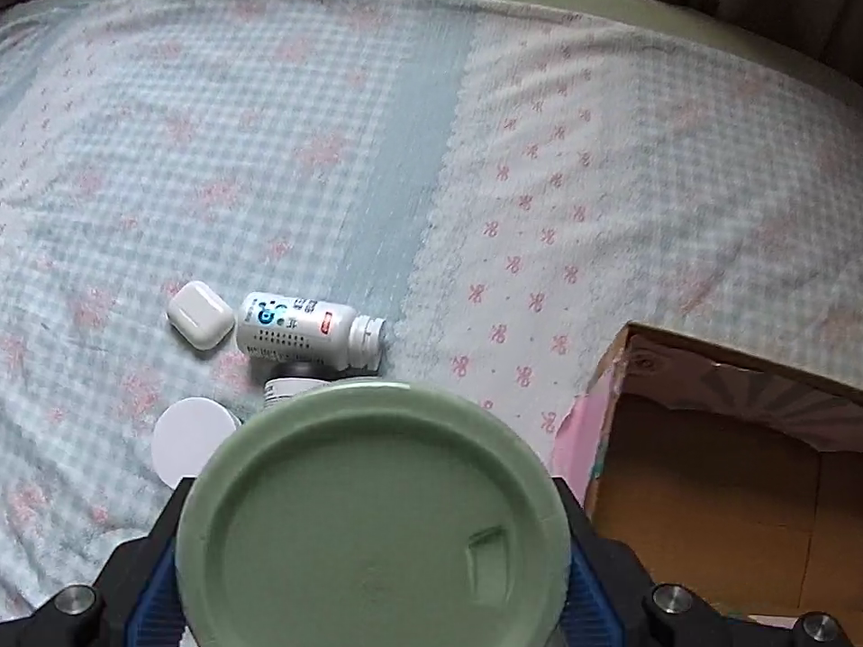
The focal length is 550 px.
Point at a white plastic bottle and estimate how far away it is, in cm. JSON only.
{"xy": [275, 326], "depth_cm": 39.6}
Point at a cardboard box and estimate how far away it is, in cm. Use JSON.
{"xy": [760, 485], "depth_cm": 33.3}
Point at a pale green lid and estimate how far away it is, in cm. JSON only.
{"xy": [375, 542], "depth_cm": 8.5}
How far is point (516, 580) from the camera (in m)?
0.09
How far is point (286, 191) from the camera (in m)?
0.49
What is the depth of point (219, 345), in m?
0.45
